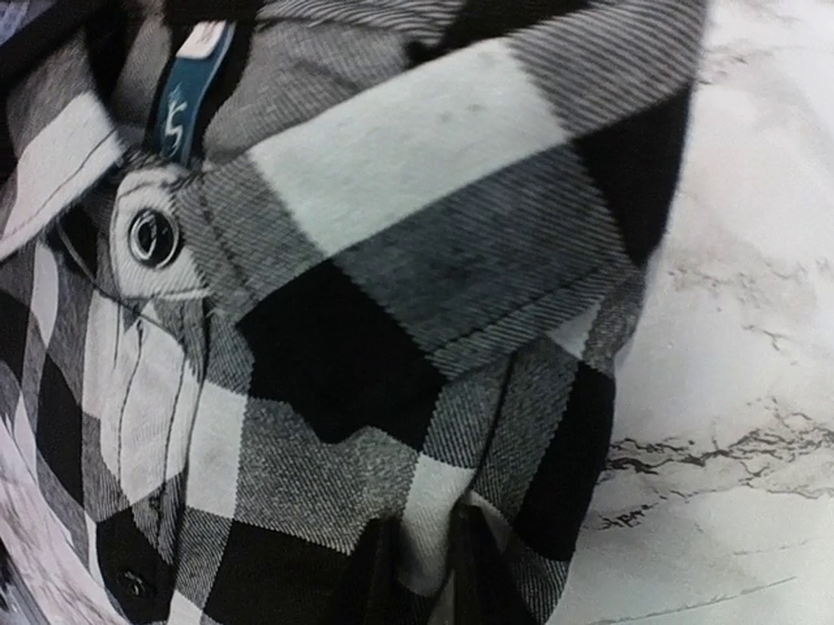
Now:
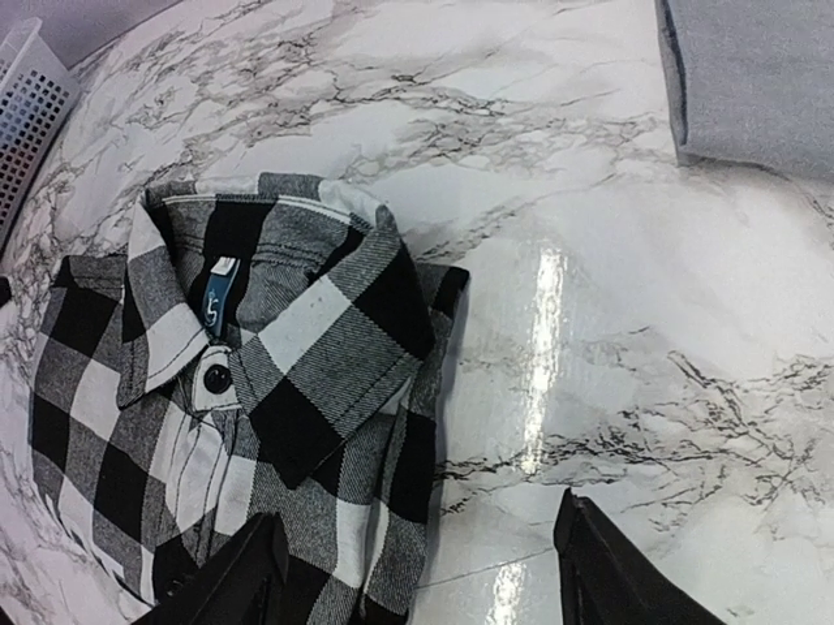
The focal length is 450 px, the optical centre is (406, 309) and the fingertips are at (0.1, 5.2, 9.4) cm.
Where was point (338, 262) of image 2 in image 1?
[531, 24]
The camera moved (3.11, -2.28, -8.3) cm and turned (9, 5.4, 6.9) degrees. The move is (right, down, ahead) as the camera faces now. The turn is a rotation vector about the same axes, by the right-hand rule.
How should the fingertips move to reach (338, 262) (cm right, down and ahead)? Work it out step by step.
Same point in image 1: (531, 24)
Lens distortion: too large to triangulate
Depth by eye ≈ 15.2 cm
Right of the camera = (x - centre x) · depth / focal length = (338 - 406) · 15.2 / 450 = -2.3 cm
Down from the camera = (y - centre y) · depth / focal length = (262 - 309) · 15.2 / 450 = -1.6 cm
Offset = (right, down, depth) - fingertips = (-2.3, -1.6, 15.2) - (0.1, 5.2, 9.4) = (-2.4, -6.8, 5.8) cm
If I closed now, would that point be between the fingertips? no
